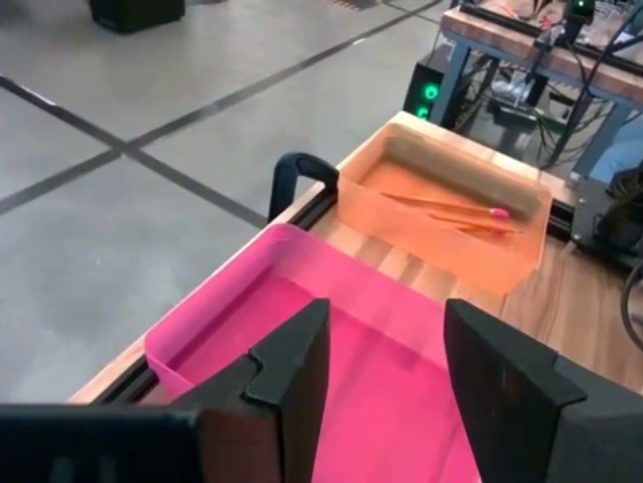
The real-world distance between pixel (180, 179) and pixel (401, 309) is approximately 186.5 centimetres.
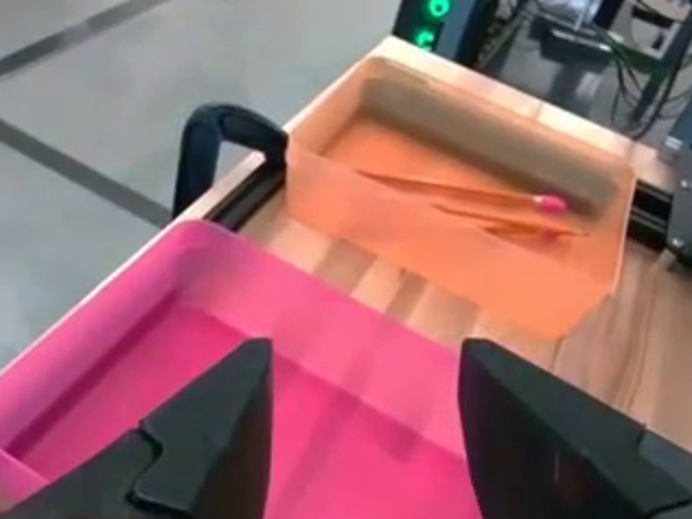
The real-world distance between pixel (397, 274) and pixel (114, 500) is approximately 48.8 centimetres.
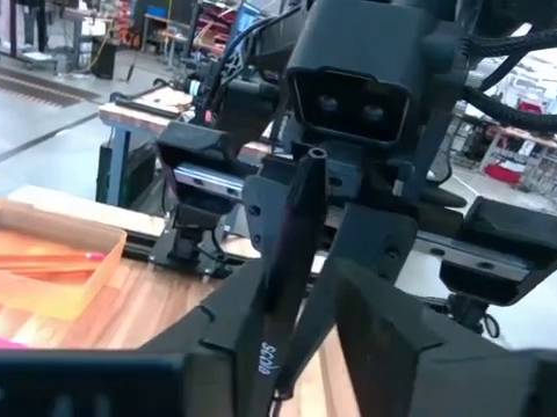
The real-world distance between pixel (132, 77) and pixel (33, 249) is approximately 514.1 centimetres.
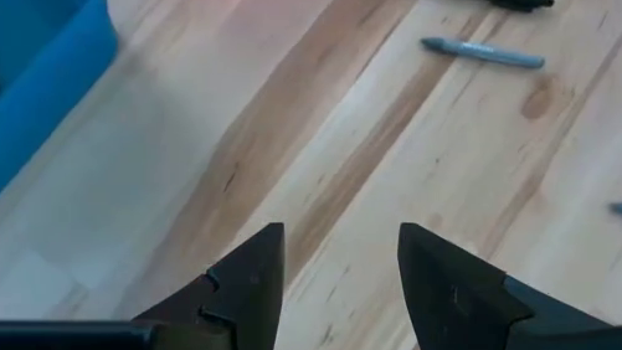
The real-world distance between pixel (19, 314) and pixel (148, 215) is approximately 8.7 centimetres.
